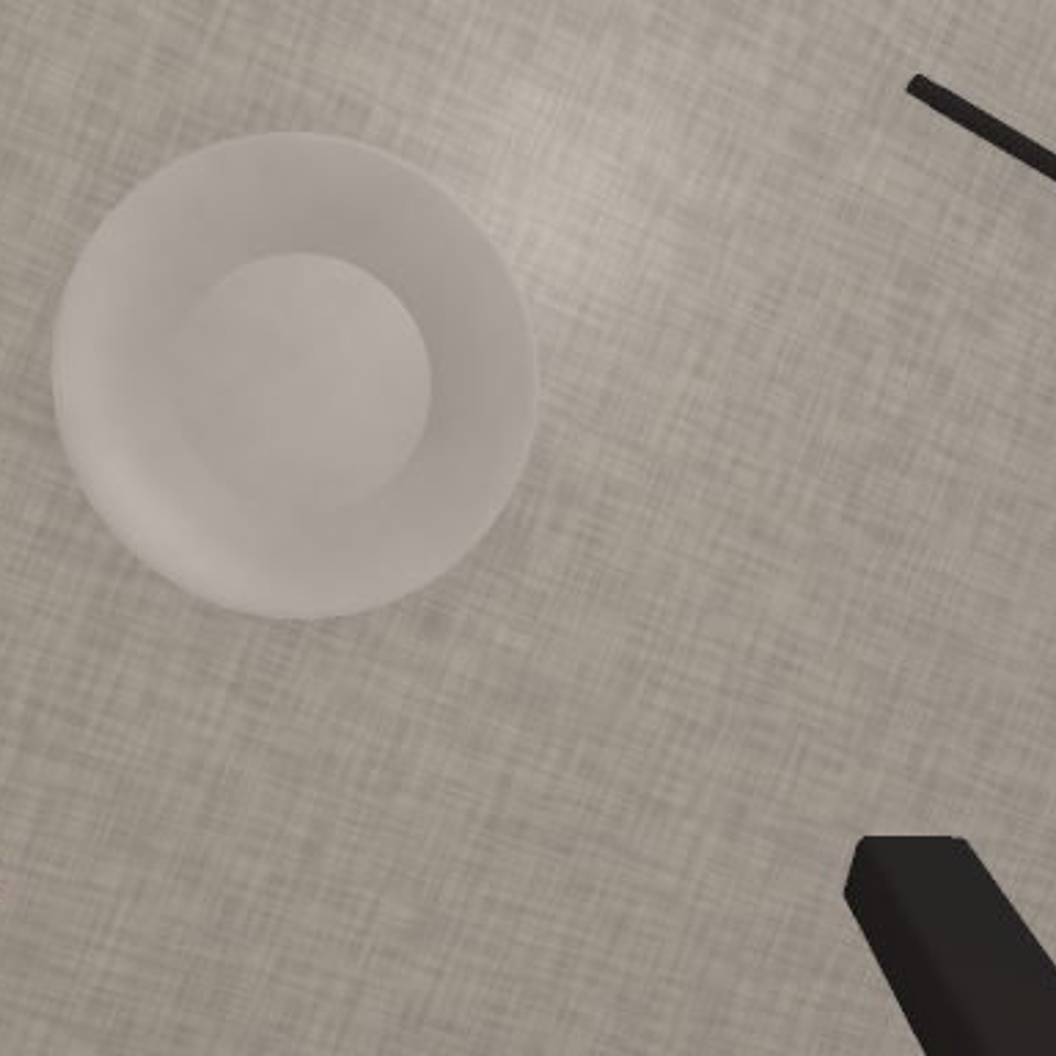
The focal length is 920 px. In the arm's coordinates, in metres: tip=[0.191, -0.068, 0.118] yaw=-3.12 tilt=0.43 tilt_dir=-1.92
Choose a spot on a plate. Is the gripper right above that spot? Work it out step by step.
Plate: pixel (295, 375)
Where the gripper would land: (324, 613)
Offset right in the picture ≈ -0.009 m
Offset up in the picture ≈ 0.077 m
Picture right, in the arm's axes = (cos(yaw), sin(yaw)) = (cos(-3.12), sin(-3.12)) = (-1.000, -0.022)
Picture up, in the arm's axes = (-sin(yaw), cos(yaw)) = (0.022, -1.000)
Move = offset right × picture right + offset up × picture up = -0.009 × (-1.000, -0.022) + 0.077 × (0.022, -1.000) = (0.011, -0.077) m
New position = tip + move = (0.191, -0.068) + (0.011, -0.077) = (0.202, -0.145) m
Distance to move = √(0.011² + (-0.077)²) = 0.078 m
Lined up (within 0.02 m)? 0.078 ≥ 0.02, so no
